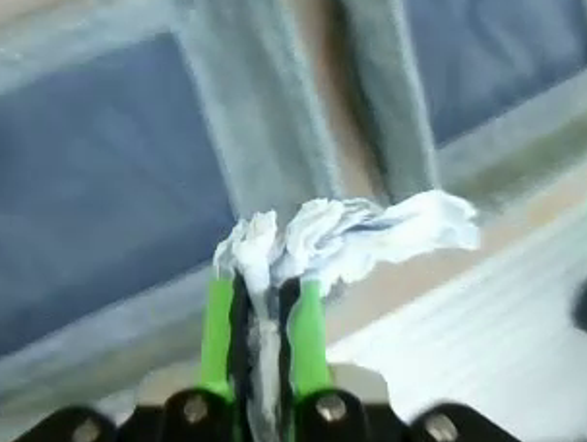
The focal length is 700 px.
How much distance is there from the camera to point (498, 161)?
53.9 cm

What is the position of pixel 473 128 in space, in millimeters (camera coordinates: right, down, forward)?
(141, -69, 534)

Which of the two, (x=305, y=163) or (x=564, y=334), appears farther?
(x=564, y=334)

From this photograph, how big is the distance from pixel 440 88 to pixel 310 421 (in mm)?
436

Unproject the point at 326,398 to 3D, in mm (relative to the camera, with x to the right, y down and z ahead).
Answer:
(6, 29, 111)

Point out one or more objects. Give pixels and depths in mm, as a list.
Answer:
- tissue (343, 235): 150 mm

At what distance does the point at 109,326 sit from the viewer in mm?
452

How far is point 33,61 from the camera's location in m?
0.379

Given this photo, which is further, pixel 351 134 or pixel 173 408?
pixel 351 134

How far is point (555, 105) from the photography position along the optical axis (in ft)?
1.856

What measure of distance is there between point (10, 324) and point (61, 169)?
0.108 m

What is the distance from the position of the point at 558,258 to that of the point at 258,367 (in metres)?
0.780

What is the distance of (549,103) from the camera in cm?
56.3

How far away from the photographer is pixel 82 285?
0.437 m

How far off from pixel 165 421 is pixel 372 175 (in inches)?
16.44

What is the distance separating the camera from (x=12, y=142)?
39.0cm

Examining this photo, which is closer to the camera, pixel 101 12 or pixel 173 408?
pixel 173 408

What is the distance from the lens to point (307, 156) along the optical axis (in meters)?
0.408
